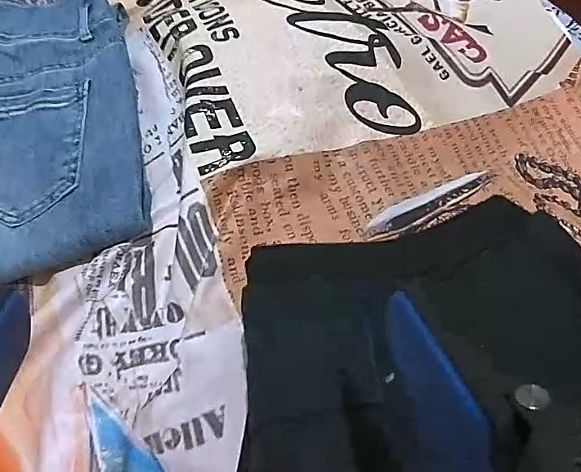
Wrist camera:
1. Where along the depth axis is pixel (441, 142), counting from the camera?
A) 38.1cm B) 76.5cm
A
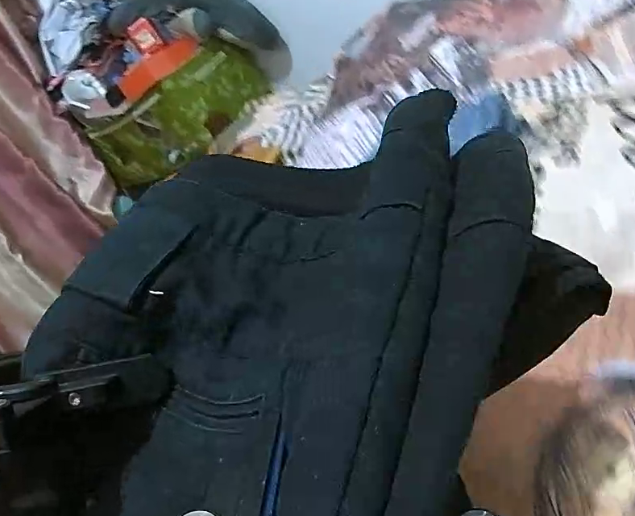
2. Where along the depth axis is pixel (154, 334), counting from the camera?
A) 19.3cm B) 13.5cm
A
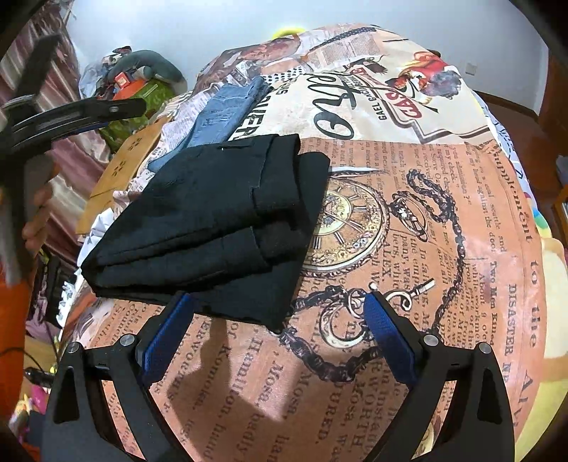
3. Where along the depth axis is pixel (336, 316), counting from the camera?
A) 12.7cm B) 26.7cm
A
